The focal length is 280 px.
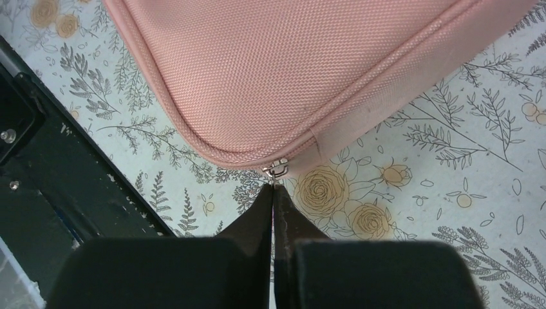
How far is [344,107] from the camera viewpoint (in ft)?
0.375

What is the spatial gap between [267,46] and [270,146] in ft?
0.139

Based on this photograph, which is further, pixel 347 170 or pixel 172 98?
pixel 347 170

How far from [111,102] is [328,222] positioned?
0.230 metres

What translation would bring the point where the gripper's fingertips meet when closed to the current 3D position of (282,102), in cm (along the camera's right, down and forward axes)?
(0.4, -4.1, -3.3)

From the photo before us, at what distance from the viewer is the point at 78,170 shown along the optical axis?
26.1cm

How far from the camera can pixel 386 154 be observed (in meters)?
0.205

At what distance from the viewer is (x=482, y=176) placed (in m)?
0.189

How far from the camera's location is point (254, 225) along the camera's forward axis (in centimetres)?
9.1

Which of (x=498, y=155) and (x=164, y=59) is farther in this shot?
(x=498, y=155)

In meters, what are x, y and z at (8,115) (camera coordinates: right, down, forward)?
(-0.271, -0.043, 0.279)

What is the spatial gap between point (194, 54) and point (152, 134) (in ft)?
0.496

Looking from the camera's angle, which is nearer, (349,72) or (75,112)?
(349,72)

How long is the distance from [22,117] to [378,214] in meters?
0.344

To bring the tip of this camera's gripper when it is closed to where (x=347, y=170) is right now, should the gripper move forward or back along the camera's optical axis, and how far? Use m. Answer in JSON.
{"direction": "forward", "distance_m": 0.060}

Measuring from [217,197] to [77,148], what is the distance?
154mm

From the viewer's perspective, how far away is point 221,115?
0.120 m

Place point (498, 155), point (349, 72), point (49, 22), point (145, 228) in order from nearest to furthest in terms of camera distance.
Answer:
1. point (349, 72)
2. point (498, 155)
3. point (145, 228)
4. point (49, 22)

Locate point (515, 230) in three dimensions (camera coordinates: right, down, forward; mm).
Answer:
(157, 47, 180)

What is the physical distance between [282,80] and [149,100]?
0.610 ft

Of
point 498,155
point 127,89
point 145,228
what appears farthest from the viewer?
point 127,89

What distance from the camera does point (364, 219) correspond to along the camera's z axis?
0.660 feet

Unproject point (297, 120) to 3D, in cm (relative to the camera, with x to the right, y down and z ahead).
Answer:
(0.9, -1.6, 11.7)

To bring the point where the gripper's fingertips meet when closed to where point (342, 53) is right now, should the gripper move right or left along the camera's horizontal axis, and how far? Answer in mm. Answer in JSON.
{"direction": "right", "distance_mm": 27}

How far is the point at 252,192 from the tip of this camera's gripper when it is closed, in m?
0.076

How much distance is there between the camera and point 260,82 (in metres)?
0.117

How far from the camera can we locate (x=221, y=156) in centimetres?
12.2
